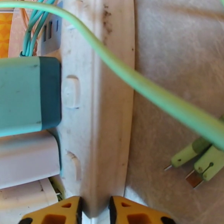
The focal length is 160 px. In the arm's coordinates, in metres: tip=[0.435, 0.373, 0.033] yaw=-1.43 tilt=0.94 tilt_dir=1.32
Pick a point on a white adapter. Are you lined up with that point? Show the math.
White adapter: pixel (18, 162)
Going straight down, the gripper lands at: (99, 196)
Offset right in the picture ≈ -0.027 m
Offset up in the picture ≈ 0.023 m
Picture right, in the arm's axes = (cos(yaw), sin(yaw)) = (cos(-1.43), sin(-1.43)) = (0.140, -0.990)
Picture up, in the arm's axes = (-sin(yaw), cos(yaw)) = (0.990, 0.140)
Move = offset right × picture right + offset up × picture up = -0.027 × (0.140, -0.990) + 0.023 × (0.990, 0.140) = (0.019, 0.030) m
Target = tip + move = (0.435, 0.373) + (0.019, 0.030) = (0.454, 0.403) m
Distance to move = √(0.019² + 0.030²) = 0.036 m
Lined up (within 0.02 m)? 0.036 ≥ 0.02, so no
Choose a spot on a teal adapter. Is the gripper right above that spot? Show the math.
Teal adapter: pixel (20, 95)
Going straight down, the gripper lands at: (99, 196)
Offset right in the picture ≈ -0.020 m
Offset up in the picture ≈ 0.061 m
Picture right, in the arm's axes = (cos(yaw), sin(yaw)) = (cos(-1.43), sin(-1.43)) = (0.140, -0.990)
Picture up, in the arm's axes = (-sin(yaw), cos(yaw)) = (0.990, 0.140)
Move = offset right × picture right + offset up × picture up = -0.020 × (0.140, -0.990) + 0.061 × (0.990, 0.140) = (0.058, 0.028) m
Target = tip + move = (0.435, 0.373) + (0.058, 0.028) = (0.493, 0.401) m
Distance to move = √(0.058² + 0.028²) = 0.064 m
Lined up (within 0.02 m)? 0.064 ≥ 0.02, so no
